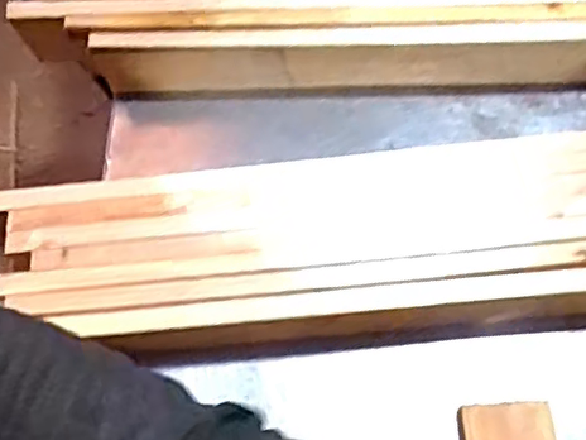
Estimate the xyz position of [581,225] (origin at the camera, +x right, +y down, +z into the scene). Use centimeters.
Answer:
(18.9, 0.4, 45.6)

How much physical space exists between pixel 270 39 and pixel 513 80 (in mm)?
192

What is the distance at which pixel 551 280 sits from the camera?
1.473 feet

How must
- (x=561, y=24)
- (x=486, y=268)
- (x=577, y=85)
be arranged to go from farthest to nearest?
(x=577, y=85), (x=561, y=24), (x=486, y=268)

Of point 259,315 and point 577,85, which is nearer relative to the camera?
point 259,315

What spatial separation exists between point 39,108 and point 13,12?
3.240 ft

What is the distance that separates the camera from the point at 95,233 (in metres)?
0.490

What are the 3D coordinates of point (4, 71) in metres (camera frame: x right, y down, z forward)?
(-0.593, -0.305, 1.517)

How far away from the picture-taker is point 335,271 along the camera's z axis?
46.3cm

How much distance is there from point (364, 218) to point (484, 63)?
16.8 centimetres

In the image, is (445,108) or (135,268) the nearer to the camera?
(135,268)

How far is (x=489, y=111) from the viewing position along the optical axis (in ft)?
1.855

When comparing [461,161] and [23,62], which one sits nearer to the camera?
[461,161]

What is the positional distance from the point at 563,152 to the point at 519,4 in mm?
117

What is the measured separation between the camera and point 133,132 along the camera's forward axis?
59.6 centimetres

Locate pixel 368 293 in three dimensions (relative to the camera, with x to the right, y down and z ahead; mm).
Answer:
(48, 48, 456)

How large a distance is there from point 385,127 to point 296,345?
0.637ft

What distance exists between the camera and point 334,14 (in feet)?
1.763

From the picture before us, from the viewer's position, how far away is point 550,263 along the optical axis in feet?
1.480

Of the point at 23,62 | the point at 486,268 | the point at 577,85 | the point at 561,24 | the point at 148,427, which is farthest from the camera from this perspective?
the point at 23,62

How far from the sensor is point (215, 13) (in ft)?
1.807

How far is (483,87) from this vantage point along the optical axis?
0.567 m

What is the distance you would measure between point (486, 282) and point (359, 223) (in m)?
0.092
